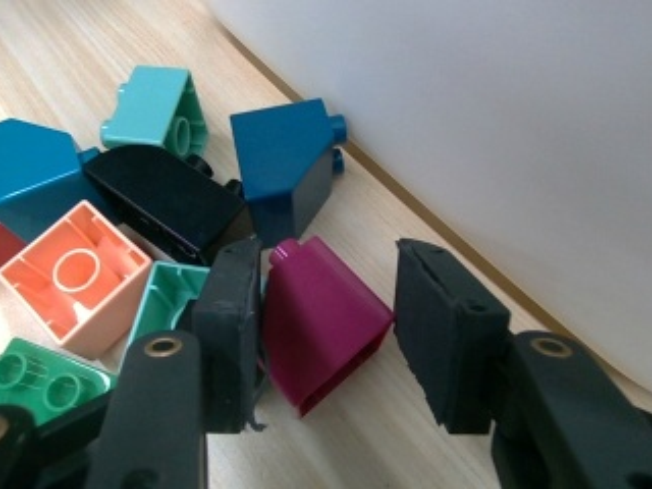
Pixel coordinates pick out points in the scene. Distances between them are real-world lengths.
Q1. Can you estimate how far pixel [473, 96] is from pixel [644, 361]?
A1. 7.7 cm

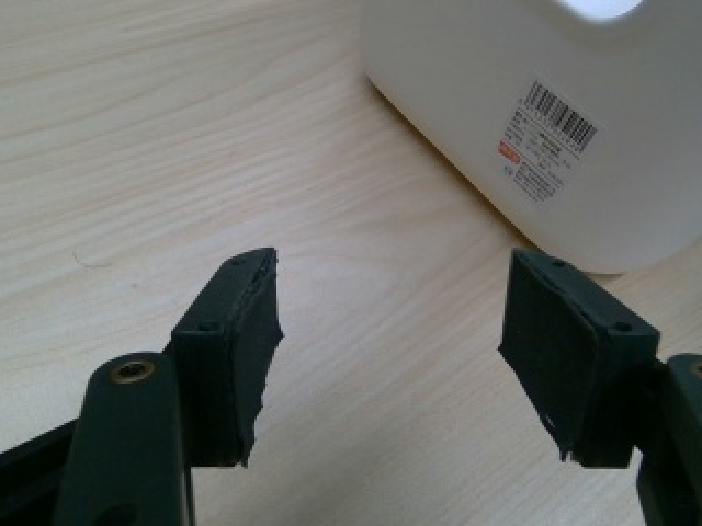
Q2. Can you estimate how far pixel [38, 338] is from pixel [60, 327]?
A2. 0.7 cm

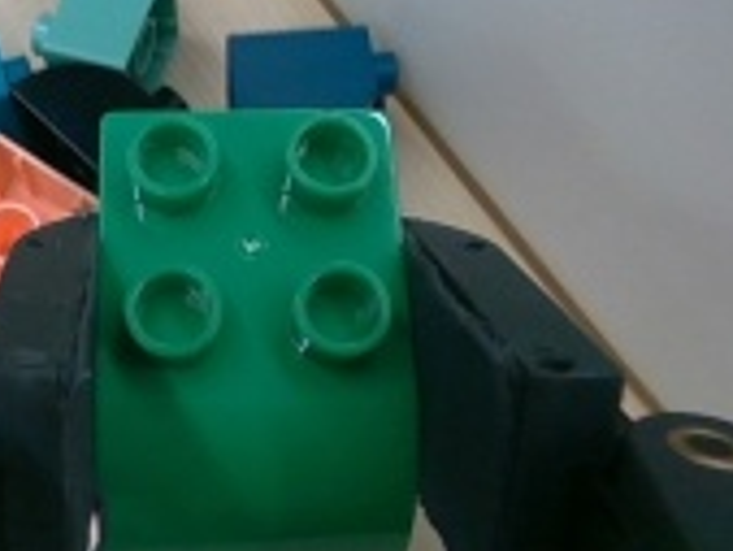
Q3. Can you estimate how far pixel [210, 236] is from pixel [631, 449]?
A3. 4.4 cm

